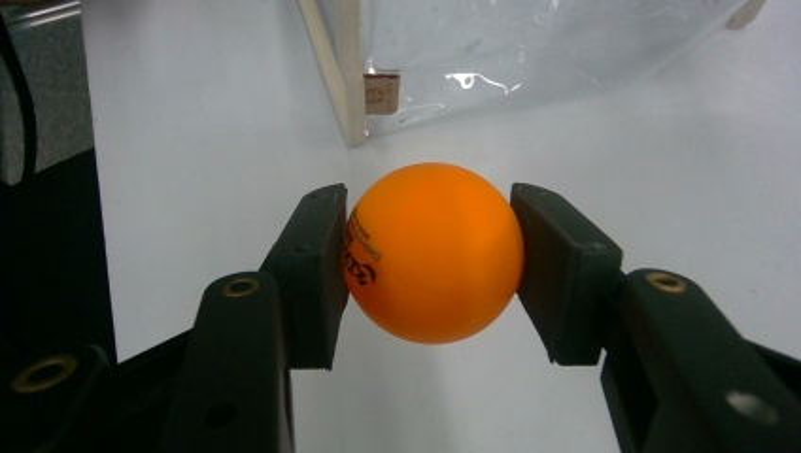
From the lens, the orange ball is about 8.6 centimetres away.
The width across the orange ball works out to 4.0 centimetres.
The z-distance from the camera to the small brown label located at x=382, y=83 is 19.7 centimetres.
Taking depth into account, the orange ball located at x=431, y=259 and the small brown label located at x=382, y=83 are 13.5 centimetres apart.
